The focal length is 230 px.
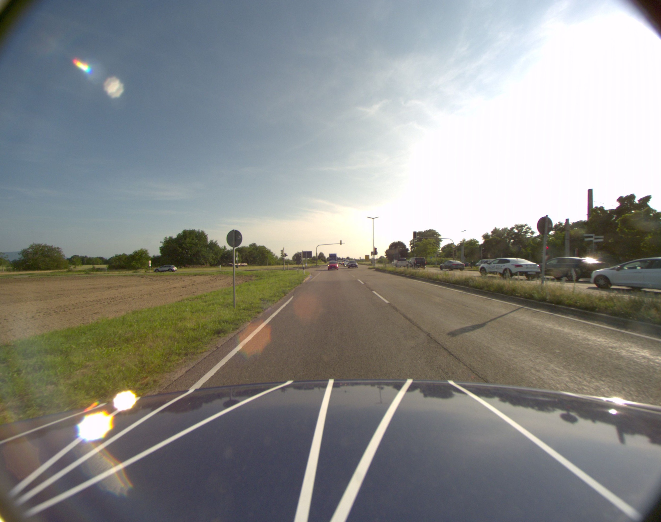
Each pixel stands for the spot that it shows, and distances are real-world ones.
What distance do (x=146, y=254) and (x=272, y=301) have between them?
81.4 metres

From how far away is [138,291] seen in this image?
58.0 ft

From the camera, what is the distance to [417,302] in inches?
336

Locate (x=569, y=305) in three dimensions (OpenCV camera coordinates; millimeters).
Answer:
(6236, 1089, 6094)

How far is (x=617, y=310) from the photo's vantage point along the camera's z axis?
5.15 m

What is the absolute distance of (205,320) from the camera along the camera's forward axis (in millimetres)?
6694

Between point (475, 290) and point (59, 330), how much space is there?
1533cm

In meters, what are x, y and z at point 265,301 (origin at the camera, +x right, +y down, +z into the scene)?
(-2.71, 1.54, 9.42)

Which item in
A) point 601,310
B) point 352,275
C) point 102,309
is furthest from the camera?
point 352,275

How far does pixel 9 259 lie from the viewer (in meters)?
67.3

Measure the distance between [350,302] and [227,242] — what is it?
4.88 meters

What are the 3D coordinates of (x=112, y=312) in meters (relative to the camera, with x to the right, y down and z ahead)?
(-9.81, 2.17, 10.37)

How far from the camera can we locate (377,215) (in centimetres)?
3798

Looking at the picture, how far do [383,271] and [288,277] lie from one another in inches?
408

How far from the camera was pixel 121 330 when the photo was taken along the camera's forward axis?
20.5 ft

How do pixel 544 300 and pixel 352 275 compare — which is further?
pixel 352 275

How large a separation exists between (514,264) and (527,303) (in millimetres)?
11255

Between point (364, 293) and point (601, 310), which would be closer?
point (601, 310)

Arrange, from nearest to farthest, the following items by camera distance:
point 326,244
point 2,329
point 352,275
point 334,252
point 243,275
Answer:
point 2,329, point 352,275, point 243,275, point 326,244, point 334,252

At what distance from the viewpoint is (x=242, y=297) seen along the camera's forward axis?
10.8m

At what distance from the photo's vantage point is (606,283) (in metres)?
10.7

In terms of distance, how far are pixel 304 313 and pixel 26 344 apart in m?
7.21

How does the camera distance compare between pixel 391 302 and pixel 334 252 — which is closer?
pixel 391 302
